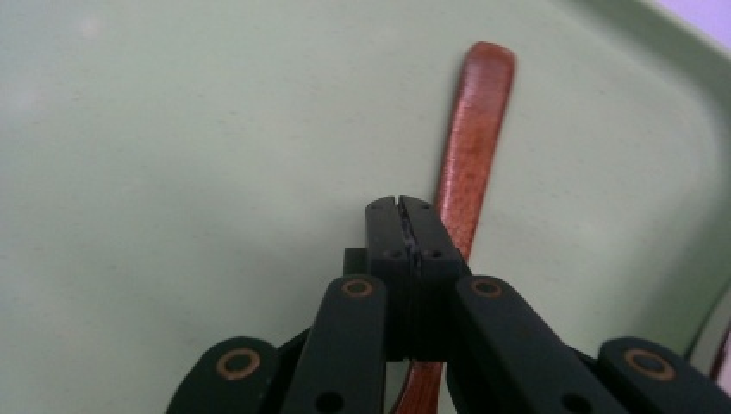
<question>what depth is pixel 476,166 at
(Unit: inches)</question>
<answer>4.6</answer>
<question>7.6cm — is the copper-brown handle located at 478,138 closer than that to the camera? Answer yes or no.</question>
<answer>no</answer>
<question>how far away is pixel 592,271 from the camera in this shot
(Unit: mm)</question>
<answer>113</answer>
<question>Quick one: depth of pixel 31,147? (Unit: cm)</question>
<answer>12.0</answer>
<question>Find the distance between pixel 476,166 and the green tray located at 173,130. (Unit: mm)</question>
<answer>97</answer>
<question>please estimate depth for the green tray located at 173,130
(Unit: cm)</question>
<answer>12.0</answer>
